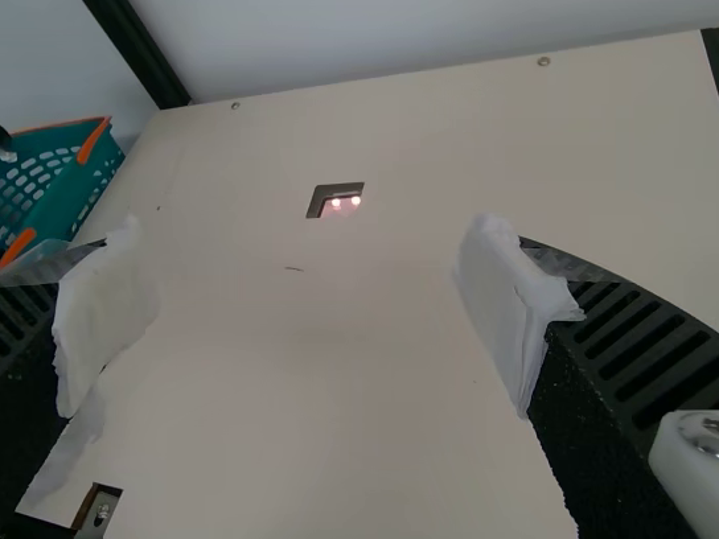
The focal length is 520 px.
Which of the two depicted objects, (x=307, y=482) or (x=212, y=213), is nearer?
(x=307, y=482)

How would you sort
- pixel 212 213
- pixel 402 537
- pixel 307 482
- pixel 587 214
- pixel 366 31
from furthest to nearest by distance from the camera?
pixel 366 31 > pixel 212 213 > pixel 587 214 > pixel 307 482 > pixel 402 537

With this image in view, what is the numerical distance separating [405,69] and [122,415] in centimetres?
58.0

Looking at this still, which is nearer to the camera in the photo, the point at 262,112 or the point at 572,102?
the point at 572,102

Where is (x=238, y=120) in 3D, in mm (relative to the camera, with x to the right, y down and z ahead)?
(-180, -221, 757)

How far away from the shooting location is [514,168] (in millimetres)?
539

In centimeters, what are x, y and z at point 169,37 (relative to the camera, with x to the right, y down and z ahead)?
(-29.9, -36.6, 79.0)

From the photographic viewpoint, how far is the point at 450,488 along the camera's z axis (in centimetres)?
38.6

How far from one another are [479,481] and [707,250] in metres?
0.262

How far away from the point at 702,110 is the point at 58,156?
37.53 inches

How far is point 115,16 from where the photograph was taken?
73.0 centimetres

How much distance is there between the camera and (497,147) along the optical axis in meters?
0.564

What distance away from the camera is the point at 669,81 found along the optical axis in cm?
54.2

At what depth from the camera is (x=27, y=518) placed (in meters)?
0.478

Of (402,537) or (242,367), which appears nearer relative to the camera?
(402,537)

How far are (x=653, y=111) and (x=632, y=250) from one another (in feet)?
0.573

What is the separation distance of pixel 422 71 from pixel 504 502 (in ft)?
1.743

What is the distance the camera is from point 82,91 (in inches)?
36.04

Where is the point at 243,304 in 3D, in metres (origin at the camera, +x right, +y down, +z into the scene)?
(-0.123, 0.037, 0.548)

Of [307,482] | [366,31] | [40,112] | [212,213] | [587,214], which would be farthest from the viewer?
[40,112]

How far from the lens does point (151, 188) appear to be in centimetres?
72.7

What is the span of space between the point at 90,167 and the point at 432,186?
51.7cm

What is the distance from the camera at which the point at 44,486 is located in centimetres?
49.0
